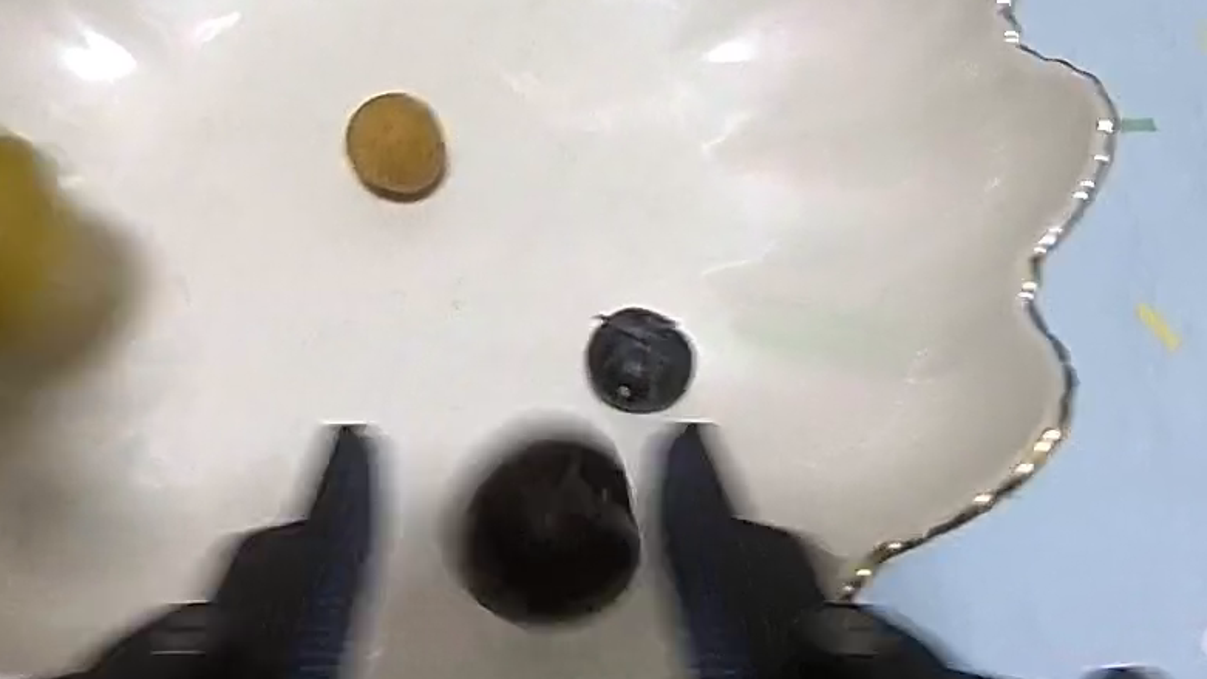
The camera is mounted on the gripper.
### A robot reported the small tan fruit seen at (x=396, y=146) as the less distant object compared with the blurred dark fruit seen at (x=554, y=529). Was that report accurate?
no

### A robot must accept the correct claim about distance to the camera. Which does it accept: the blurred dark fruit seen at (x=554, y=529) is nearer or the small tan fruit seen at (x=396, y=146) is nearer?
the blurred dark fruit is nearer

